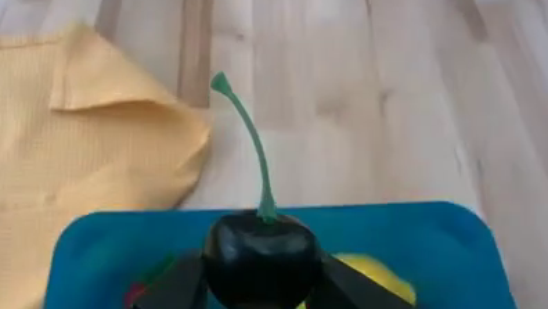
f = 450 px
Question: Check whether the distance from the camera to the spot at pixel x=206, y=117 exceeds 0.59 m. Answer yes or no.
Answer: No.

Question: The spot at pixel x=58, y=42 and the spot at pixel x=421, y=172: which one is nearer to the camera?
Answer: spot at pixel x=421, y=172

Question: Estimate the true distance between the spot at pixel x=58, y=42 and the spot at pixel x=529, y=214. I need it in m. Just the number.
Answer: 0.35

Question: dist the spot at pixel x=285, y=115 to the spot at pixel x=507, y=161 (m)? Just the number.
Answer: 0.14

